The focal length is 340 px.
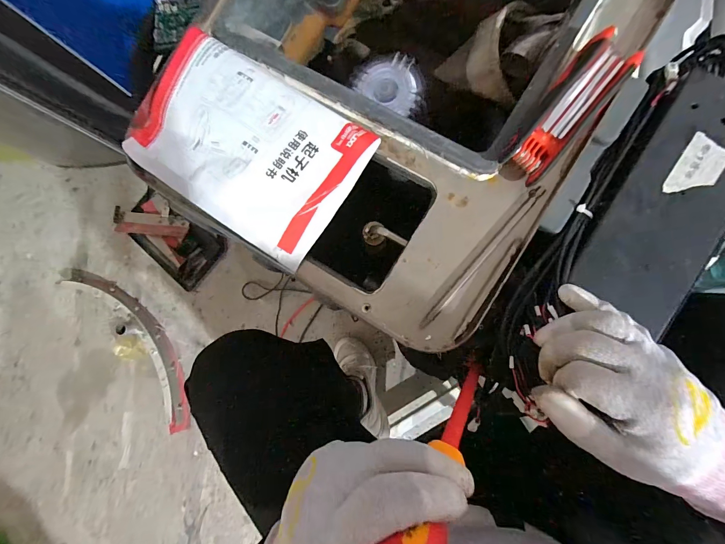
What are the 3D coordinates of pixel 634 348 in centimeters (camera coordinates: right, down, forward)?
(17.1, 4.8, 21.2)

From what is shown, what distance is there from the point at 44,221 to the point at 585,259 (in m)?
1.44

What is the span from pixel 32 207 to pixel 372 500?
4.576 ft

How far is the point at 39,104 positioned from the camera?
0.76m

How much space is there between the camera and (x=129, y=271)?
3.183ft

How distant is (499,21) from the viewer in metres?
0.33

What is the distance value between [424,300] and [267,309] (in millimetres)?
718

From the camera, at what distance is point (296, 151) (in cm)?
28.2

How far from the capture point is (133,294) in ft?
3.14

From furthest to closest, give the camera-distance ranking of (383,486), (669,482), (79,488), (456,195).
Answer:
(79,488) > (456,195) > (669,482) > (383,486)

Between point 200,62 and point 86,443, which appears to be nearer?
point 200,62

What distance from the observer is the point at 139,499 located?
0.91m

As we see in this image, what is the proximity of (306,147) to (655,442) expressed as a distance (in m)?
0.31

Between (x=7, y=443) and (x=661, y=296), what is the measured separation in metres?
1.53

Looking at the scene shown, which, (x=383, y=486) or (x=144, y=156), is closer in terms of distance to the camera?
(x=383, y=486)

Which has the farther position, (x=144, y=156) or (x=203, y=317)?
(x=203, y=317)

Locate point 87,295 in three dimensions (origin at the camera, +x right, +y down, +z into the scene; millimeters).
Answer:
(-753, 64, 929)

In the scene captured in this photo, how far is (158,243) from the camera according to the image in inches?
37.65

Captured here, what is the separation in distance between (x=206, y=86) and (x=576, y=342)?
0.36 m

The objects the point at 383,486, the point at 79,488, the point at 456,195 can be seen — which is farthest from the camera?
the point at 79,488

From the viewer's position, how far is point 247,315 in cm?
93.4

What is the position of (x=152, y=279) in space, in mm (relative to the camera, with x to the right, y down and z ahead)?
(-595, 21, 962)

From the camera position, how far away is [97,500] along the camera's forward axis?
0.93m
